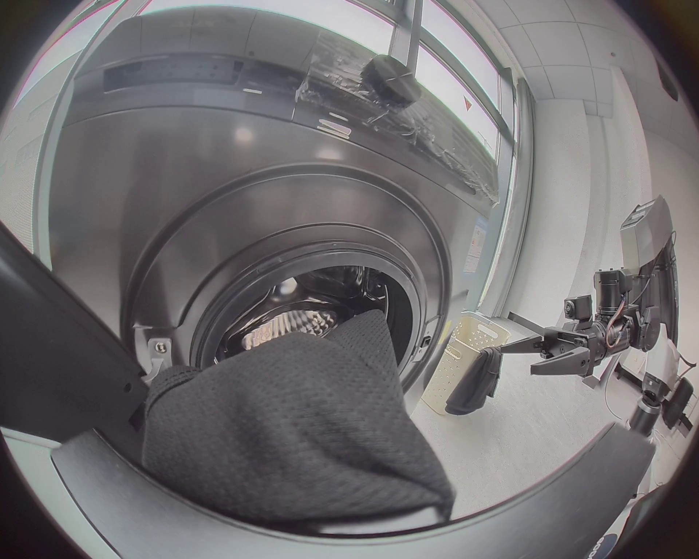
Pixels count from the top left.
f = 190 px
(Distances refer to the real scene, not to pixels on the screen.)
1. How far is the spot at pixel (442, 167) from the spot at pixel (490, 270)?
77.0 inches
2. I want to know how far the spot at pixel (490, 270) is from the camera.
64.3 inches
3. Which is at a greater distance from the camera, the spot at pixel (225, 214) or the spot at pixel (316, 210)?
The spot at pixel (316, 210)
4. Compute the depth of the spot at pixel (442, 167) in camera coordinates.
7.7 inches
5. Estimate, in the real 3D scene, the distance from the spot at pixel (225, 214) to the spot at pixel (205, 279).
2.1 inches
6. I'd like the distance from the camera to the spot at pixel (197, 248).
4.7 inches
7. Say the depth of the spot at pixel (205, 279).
5.1 inches
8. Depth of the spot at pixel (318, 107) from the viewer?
4.6 inches
